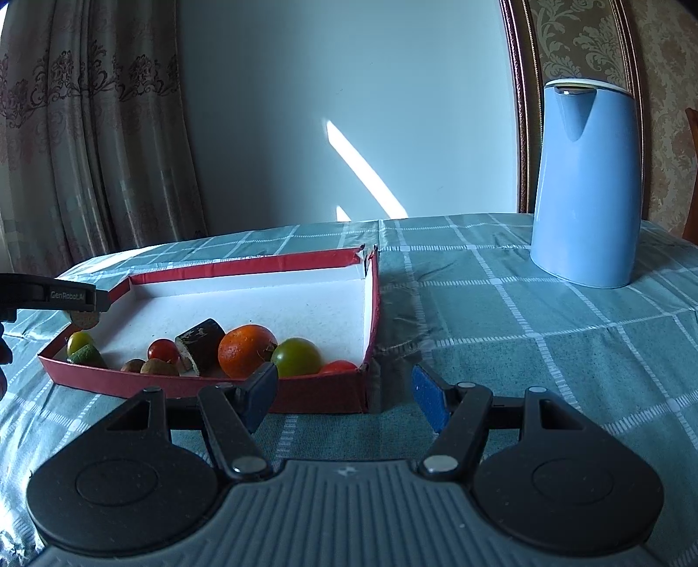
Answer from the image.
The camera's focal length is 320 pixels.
How much distance separates the camera from the surface at column 277, row 119?
A. 440.2 centimeters B. 211.4 centimeters C. 101.5 centimeters
C. 101.5 centimeters
Does the surface at column 107, row 374 appear closer to the camera than the tall blue jug at pixel column 586, row 183 in this picture?
A. No B. Yes
B. Yes
What's the front-to-back distance from the surface at column 291, row 351 to the surface at column 463, row 255, relative to the camera?
A. 9.0 centimeters B. 18.7 centimeters
B. 18.7 centimeters
I'd like to know which is nearer the camera: the surface at column 539, row 475 or the surface at column 525, row 354.
A. the surface at column 525, row 354 B. the surface at column 539, row 475
B. the surface at column 539, row 475
Say which is nearer to the lens: the tray at pixel column 371, row 305 or the surface at column 80, row 188.
A. the tray at pixel column 371, row 305 B. the surface at column 80, row 188
A. the tray at pixel column 371, row 305
Give an estimate of the distance between the tray at pixel column 371, row 305 and the surface at column 107, row 374.
A. 10.5 centimeters B. 20.9 centimeters C. 2.6 centimeters D. 5.2 centimeters
B. 20.9 centimeters
